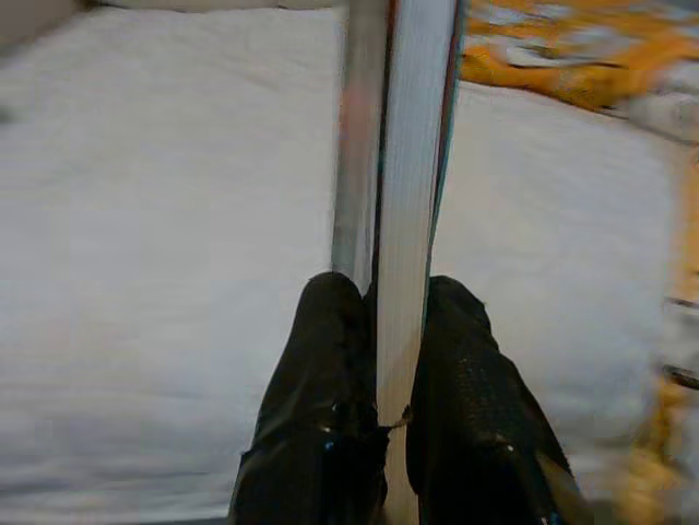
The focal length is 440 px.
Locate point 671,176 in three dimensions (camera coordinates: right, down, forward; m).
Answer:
(0.336, -0.087, 0.462)

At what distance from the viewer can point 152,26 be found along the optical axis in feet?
3.027

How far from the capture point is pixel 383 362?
70 millimetres

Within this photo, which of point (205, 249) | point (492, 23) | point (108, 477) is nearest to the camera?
point (108, 477)

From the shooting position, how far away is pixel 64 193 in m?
0.442

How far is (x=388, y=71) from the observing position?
0.066m

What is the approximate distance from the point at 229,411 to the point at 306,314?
25.6 cm

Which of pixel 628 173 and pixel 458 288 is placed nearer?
pixel 458 288

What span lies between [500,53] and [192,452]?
0.685m

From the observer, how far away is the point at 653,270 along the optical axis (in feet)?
1.234

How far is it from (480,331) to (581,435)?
0.318 metres

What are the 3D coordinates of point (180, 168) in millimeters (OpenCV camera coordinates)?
(-187, -100, 487)

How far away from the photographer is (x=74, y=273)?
36.0 centimetres

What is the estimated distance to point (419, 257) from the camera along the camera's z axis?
0.069 metres

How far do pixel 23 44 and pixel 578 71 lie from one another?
3.198 feet

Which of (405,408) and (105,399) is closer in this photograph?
(405,408)

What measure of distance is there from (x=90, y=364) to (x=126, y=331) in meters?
0.031

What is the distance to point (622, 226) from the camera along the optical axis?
1.382ft

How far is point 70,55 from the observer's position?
81.0 centimetres

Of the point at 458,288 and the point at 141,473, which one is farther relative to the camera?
the point at 141,473

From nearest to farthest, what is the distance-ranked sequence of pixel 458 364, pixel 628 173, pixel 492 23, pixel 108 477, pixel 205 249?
1. pixel 458 364
2. pixel 108 477
3. pixel 205 249
4. pixel 628 173
5. pixel 492 23

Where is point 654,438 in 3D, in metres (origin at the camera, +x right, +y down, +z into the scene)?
(0.213, 0.125, 0.310)

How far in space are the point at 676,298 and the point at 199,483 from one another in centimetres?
38.2
